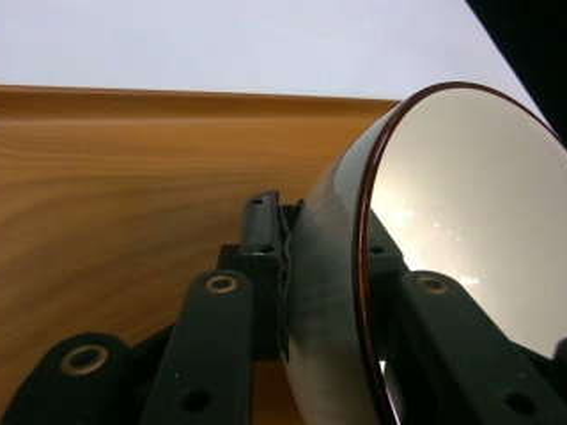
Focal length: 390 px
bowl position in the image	(x=459, y=239)
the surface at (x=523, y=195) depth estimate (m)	0.171
